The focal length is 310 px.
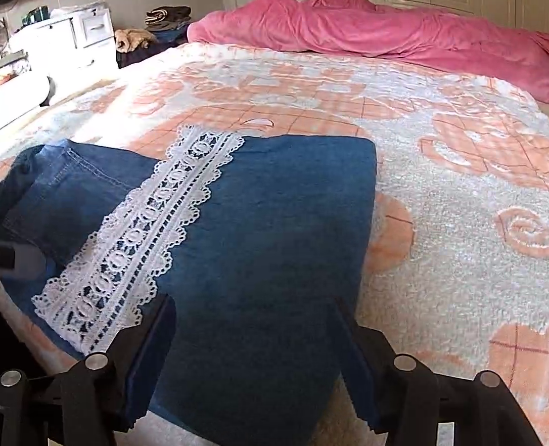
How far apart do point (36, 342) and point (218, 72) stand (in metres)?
0.598

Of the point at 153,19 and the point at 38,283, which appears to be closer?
the point at 38,283

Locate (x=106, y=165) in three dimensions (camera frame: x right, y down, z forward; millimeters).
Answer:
(-159, -55, 260)

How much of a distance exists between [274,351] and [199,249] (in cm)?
7.6

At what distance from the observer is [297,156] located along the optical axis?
0.751 ft

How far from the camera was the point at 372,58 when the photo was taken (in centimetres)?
70.2

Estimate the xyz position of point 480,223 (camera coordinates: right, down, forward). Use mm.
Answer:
(159, 0, 201)

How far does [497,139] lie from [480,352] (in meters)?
0.316

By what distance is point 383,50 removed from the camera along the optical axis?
27.71 inches

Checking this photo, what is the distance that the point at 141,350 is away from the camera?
0.077 metres

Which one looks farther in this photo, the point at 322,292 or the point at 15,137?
the point at 15,137

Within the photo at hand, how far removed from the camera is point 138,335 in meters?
0.084

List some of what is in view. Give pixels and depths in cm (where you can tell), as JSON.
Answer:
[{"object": "orange-and-white blanket", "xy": [480, 205], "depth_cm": 22.0}, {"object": "blue denim pants", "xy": [264, 245], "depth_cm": 17.9}, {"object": "white lace strip", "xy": [152, 235]}, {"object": "pink duvet", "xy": [404, 28], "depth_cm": 66.2}]

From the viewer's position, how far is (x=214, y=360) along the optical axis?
0.134 m

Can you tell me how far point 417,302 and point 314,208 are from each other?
3.36 inches

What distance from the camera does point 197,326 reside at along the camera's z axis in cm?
14.8

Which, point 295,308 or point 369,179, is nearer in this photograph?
point 295,308

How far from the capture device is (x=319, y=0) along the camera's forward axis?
1.304 metres
